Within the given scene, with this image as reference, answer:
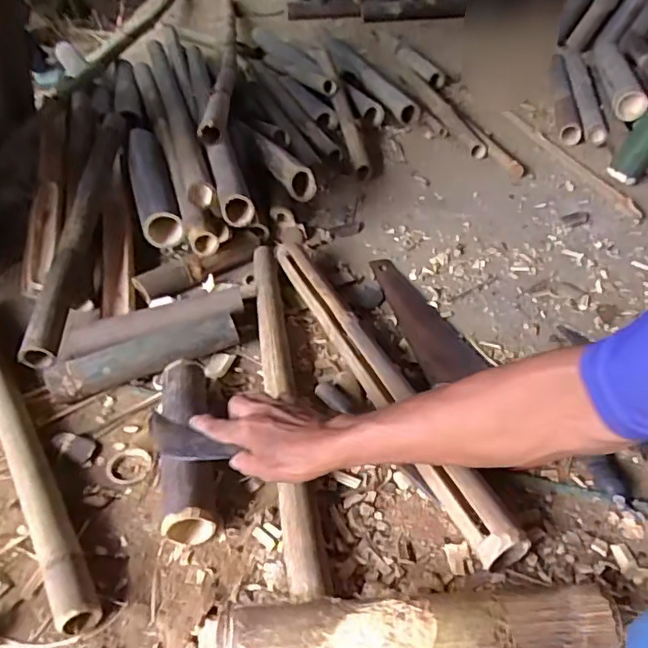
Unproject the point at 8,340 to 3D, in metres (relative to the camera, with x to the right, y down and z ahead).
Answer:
(-0.488, 0.028, 0.893)

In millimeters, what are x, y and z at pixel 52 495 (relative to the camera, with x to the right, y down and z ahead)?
(-305, 194, 633)

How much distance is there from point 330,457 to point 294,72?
55.40 inches

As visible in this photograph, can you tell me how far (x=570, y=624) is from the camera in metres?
0.458

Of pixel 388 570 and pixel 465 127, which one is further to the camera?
pixel 465 127

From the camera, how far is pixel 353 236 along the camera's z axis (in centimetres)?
108.7

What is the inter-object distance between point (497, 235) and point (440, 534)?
65.1 centimetres

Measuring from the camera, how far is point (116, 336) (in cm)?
85.2

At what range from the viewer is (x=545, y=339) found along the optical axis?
82.9cm

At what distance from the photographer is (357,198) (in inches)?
46.85

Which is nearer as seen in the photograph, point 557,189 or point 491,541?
point 491,541

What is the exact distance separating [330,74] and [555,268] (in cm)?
85.4

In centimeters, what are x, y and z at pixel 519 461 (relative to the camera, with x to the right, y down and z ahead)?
(15.2, 10.7, 41.6)

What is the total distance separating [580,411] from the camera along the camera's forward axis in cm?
36.3

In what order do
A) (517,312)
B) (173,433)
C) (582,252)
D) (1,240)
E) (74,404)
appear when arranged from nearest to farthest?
(173,433), (74,404), (517,312), (582,252), (1,240)

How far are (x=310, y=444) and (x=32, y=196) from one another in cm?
88.5

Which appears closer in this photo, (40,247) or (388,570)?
(388,570)

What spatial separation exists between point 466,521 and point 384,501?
10.6 cm

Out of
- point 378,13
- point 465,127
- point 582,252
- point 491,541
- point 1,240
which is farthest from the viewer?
point 378,13

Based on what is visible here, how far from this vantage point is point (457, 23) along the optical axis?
7.983ft

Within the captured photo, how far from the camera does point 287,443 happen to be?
0.527 m

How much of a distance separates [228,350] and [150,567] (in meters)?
0.346

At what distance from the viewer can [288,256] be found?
0.962 m
